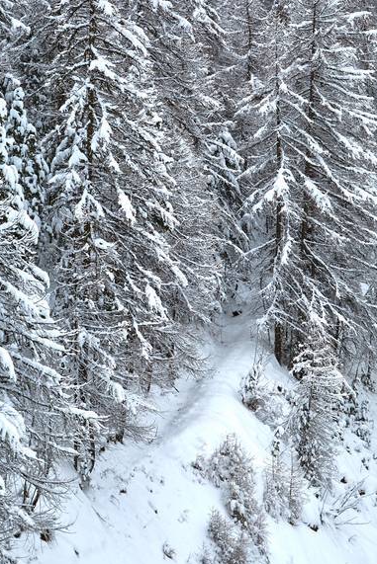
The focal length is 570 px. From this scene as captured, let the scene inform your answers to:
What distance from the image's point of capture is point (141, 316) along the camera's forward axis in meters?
15.2

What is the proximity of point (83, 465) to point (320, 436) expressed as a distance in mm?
7245

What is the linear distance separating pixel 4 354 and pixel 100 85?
918cm

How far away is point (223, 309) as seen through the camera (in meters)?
25.2

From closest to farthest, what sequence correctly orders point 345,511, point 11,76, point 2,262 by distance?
point 2,262 < point 11,76 < point 345,511

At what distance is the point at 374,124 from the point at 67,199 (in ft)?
40.1

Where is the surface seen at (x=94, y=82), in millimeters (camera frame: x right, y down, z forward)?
(-2448, -5206, 14267)

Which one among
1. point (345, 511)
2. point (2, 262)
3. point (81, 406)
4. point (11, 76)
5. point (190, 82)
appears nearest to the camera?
point (2, 262)

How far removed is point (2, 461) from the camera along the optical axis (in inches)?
343

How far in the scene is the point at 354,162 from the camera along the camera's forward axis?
21376 millimetres

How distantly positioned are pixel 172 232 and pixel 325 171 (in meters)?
6.55

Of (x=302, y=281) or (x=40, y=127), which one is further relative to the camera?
(x=302, y=281)

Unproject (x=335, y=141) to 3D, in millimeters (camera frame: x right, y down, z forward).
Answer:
(5414, -5187, 20635)

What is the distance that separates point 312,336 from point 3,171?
1134cm

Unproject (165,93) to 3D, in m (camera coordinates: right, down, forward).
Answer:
(-0.82, -6.84, 19.93)

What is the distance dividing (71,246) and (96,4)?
19.8 ft

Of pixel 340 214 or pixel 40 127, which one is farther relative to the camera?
pixel 340 214

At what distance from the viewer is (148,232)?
48.6ft

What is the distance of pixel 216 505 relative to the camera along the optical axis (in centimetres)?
1479

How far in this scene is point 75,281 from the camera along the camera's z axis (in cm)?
1340

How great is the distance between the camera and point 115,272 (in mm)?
14881

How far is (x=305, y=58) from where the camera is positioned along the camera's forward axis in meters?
19.6
